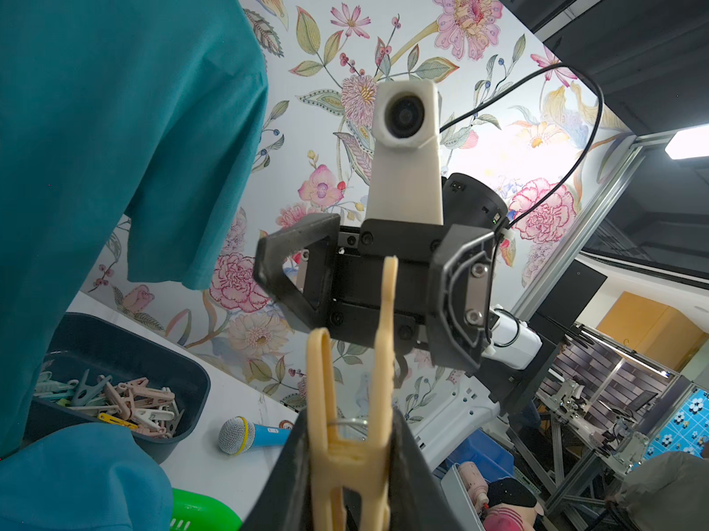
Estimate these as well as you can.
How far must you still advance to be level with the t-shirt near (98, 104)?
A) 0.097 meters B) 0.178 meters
B) 0.178 meters
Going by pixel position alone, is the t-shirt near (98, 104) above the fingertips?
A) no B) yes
B) yes
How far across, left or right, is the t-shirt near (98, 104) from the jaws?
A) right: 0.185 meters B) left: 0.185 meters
B) left: 0.185 meters
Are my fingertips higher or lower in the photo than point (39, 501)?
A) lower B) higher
B) higher
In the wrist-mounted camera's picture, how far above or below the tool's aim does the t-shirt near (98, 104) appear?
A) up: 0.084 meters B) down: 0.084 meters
A) up: 0.084 meters
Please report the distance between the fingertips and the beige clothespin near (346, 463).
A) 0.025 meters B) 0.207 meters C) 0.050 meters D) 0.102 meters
A) 0.025 meters
